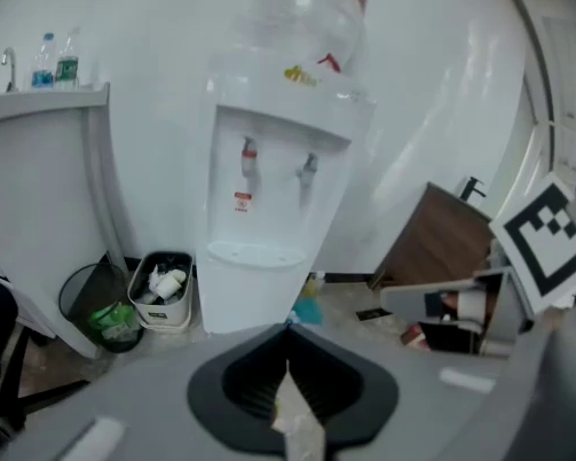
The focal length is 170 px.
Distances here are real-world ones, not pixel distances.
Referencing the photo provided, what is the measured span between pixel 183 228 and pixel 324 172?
55.4 cm

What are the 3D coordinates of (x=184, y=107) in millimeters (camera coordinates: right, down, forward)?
(-290, -357, 392)

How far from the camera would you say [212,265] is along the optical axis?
38.3 cm

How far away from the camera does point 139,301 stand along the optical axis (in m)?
0.43

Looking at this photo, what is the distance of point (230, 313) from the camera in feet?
1.67

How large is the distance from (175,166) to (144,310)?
463mm

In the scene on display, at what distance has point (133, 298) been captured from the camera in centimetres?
41.1

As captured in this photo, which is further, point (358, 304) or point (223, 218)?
point (358, 304)

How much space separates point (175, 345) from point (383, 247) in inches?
42.52

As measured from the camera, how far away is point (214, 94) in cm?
21.1

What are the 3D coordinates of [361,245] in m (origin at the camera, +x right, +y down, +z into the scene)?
(0.383, 0.079, 0.865)

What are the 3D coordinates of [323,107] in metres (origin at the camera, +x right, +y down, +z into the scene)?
(0.060, -0.204, 0.252)

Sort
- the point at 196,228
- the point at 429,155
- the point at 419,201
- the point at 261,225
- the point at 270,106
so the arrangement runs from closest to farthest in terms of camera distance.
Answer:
the point at 270,106 → the point at 196,228 → the point at 261,225 → the point at 429,155 → the point at 419,201

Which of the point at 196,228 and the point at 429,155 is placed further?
the point at 429,155

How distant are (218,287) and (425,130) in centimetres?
97.9

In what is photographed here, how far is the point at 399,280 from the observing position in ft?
2.73

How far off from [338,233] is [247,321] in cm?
53.8

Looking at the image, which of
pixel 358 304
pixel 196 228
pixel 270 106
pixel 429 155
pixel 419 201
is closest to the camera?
pixel 270 106

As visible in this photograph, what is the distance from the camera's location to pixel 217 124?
0.792 feet

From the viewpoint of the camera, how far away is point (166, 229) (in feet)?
1.92

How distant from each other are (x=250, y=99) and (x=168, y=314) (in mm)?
603

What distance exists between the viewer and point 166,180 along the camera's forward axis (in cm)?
49.3
